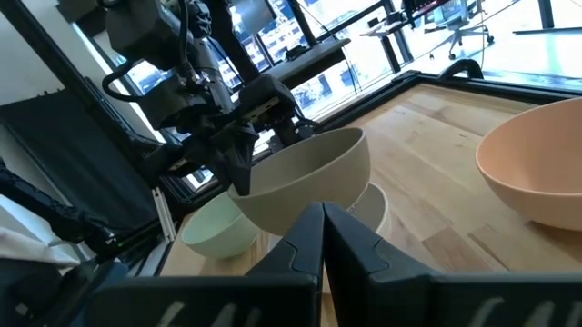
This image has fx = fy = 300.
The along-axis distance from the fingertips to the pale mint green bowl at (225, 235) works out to 0.305 m.
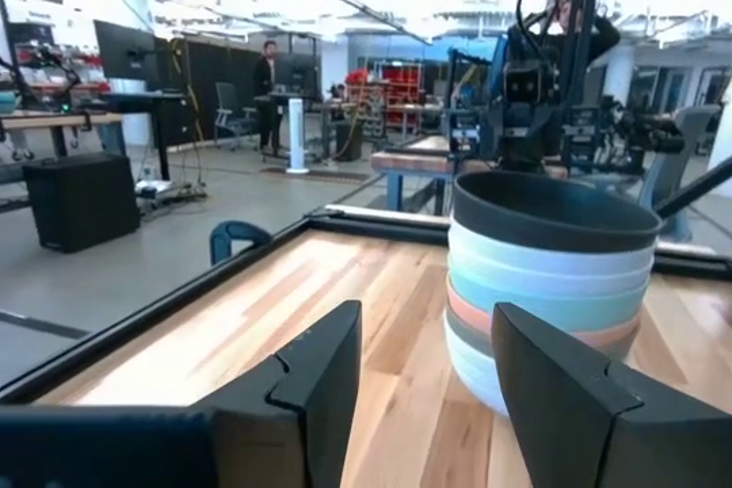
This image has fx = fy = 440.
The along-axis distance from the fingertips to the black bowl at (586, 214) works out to 0.263 m.
